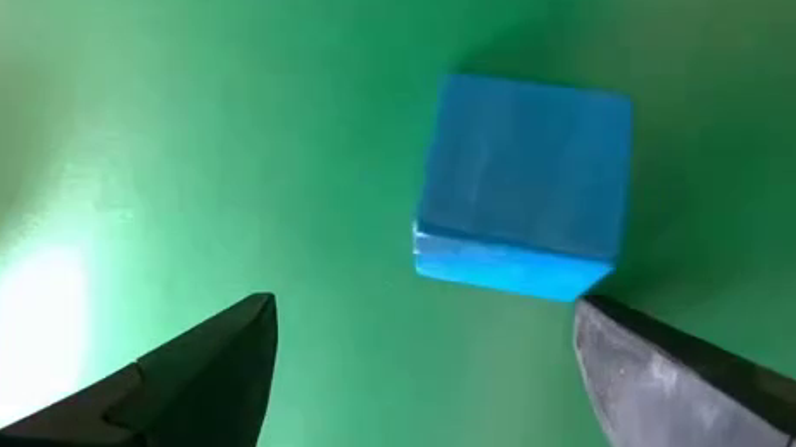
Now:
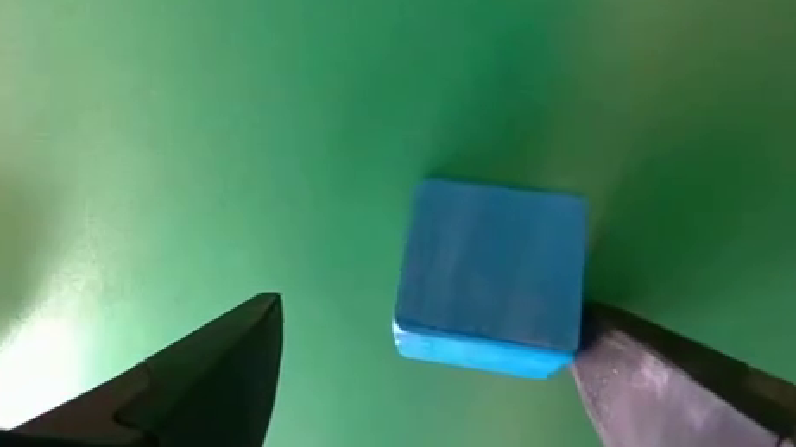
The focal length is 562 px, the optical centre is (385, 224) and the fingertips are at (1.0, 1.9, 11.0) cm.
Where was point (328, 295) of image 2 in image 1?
[342, 203]
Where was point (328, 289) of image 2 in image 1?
[347, 191]
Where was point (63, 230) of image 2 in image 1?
[62, 129]
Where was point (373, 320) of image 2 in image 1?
[389, 229]
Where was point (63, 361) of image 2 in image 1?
[66, 276]
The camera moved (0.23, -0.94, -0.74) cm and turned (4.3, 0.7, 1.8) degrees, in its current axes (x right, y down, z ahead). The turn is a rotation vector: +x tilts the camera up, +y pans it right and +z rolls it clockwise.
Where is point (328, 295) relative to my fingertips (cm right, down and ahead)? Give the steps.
Match in image 1: (342, 203)
Lens distortion: small
Without the rotation = (342, 203) rotated by (-4.3, -0.7, -1.8) degrees = (335, 247)
Disparity in y = 247 - 295 = -48 px
Pixels from centre = 247 - 224 = 23 px
Depth = (focal length × move down - pixels from centre × move ahead) / disparity = (562 × (-0.94) - 23 × (-0.74)) / (-48) = (-528.28 - (-17.02)) / (-48) = -511.26 / (-48) = 10.7 cm
Right of the camera = (x - centre x) × depth / focal length = (328 - 385) × 10.7 / 562 = -1.1 cm
Down from the camera = (y - centre y) × depth / focal length = (295 - 224) × 10.7 / 562 = 1.4 cm
Offset = (right, down, depth) - fingertips = (-1.1, 1.4, 10.7) - (1.0, 1.9, 11.0) = (-2.1, -0.5, -0.3) cm
Between the fingers? maybe
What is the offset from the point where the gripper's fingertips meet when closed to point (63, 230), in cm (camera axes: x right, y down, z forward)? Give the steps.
Match in image 1: (62, 129)
Lens distortion: small
Without the rotation = (62, 129) rotated by (-4.3, -0.7, -1.8) degrees = (54, 182)
Disparity in y = 182 - 230 = -48 px
Pixels from centre = 182 - 224 = -42 px
Depth = (focal length × move down - pixels from centre × move ahead) / disparity = (562 × (-0.94) - (-42) × (-0.74)) / (-48) = (-528.28 - 31.08) / (-48) = -559.36 / (-48) = 11.7 cm
Right of the camera = (x - centre x) × depth / focal length = (63 - 385) × 11.7 / 562 = -6.7 cm
Down from the camera = (y - centre y) × depth / focal length = (230 - 224) × 11.7 / 562 = 0.1 cm
Offset = (right, down, depth) - fingertips = (-6.7, 0.1, 11.7) - (1.0, 1.9, 11.0) = (-7.7, -1.8, 0.7) cm
Between the fingers? no
